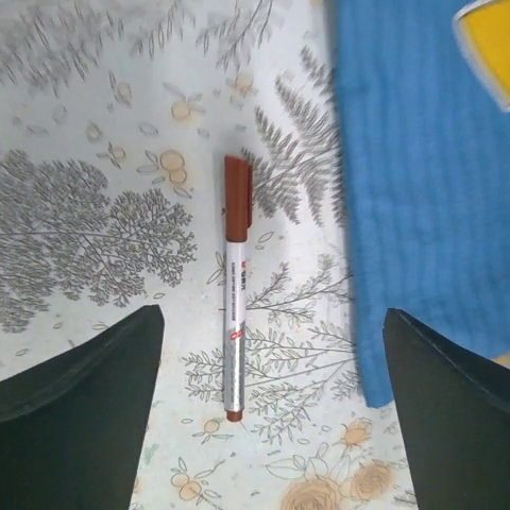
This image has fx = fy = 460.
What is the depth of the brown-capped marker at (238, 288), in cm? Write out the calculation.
True size ≈ 13.9 cm
Endpoints: (238, 157), (238, 421)
Apparent size = 421 − 157 = 264 px
Distance = focal length × true size ÷ apparent size = 460 × 13.9 ÷ 264 = 24.2 cm
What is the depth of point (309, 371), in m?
0.26
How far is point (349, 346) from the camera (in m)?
0.27
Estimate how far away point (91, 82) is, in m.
0.20
